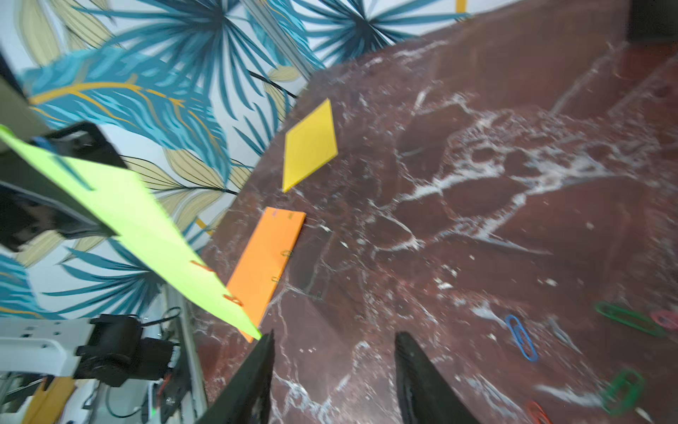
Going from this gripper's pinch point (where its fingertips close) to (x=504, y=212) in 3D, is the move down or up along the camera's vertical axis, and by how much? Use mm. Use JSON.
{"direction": "up", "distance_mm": 47}

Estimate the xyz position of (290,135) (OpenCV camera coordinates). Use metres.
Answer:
(-0.116, -0.184, 0.643)

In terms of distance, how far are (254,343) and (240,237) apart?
0.814 feet

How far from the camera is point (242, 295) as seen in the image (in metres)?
0.438

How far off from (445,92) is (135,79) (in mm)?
695

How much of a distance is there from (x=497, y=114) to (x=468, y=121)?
30 mm

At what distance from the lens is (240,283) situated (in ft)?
1.510

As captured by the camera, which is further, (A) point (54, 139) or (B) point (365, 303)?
(B) point (365, 303)

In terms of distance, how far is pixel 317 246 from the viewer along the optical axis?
37.3cm

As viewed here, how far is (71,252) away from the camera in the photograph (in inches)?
22.82

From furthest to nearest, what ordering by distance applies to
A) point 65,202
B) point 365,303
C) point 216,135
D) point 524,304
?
point 216,135 → point 365,303 → point 524,304 → point 65,202

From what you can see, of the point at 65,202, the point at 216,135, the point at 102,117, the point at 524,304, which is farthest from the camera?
the point at 216,135

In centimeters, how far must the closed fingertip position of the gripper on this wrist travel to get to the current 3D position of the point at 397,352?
2.4

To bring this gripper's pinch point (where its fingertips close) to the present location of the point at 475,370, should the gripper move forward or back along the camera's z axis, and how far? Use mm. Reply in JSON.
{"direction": "forward", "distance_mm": 94}

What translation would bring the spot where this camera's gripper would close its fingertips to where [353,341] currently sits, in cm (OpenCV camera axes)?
(2.2, 8.7, 17.0)

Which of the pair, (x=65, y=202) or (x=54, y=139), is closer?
(x=65, y=202)

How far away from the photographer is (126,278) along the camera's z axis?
0.662m

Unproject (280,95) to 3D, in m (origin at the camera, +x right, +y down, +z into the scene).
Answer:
(-0.176, -0.353, 0.797)

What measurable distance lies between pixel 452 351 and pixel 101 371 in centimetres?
50.7

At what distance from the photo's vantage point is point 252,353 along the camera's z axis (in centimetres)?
8.2

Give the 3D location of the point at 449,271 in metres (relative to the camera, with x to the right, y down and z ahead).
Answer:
(0.115, 0.057, 0.235)

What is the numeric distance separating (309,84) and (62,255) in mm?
756

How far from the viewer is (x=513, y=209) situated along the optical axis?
224 millimetres

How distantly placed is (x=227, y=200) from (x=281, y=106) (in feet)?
1.124

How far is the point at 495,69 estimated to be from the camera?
1.026 ft

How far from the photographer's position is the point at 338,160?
17.47 inches

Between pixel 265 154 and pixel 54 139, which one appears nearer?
pixel 54 139
